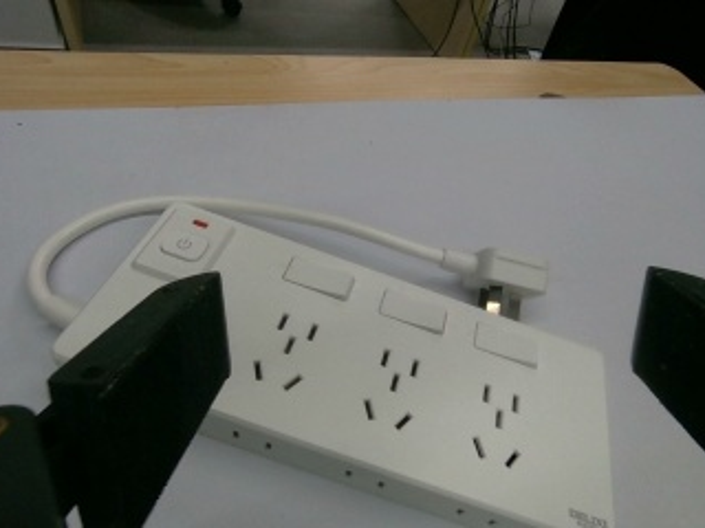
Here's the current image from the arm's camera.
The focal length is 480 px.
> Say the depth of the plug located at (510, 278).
Around 22.5 centimeters.
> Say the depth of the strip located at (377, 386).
Around 18.6 centimeters.
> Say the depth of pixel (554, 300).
Around 26.5 centimeters.
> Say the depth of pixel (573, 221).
Around 31.2 centimeters.
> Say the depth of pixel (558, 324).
Around 25.5 centimeters.
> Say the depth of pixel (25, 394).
Around 18.5 centimeters.
